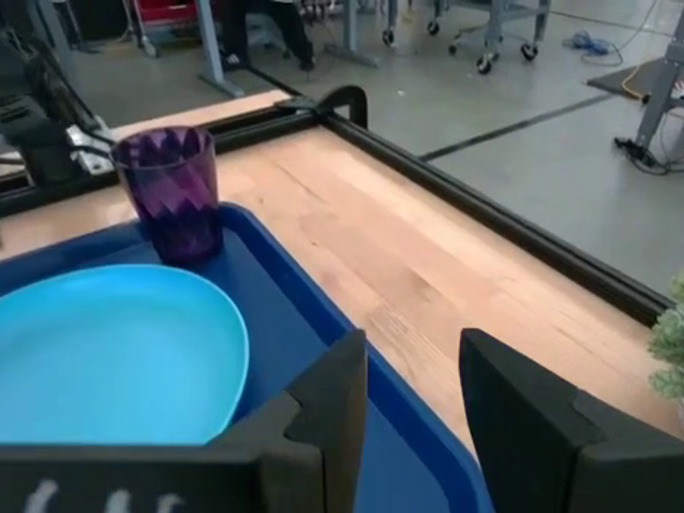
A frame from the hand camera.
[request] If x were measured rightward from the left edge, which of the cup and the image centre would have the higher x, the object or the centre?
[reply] The centre.
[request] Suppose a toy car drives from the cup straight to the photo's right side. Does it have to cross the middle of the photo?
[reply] Yes.
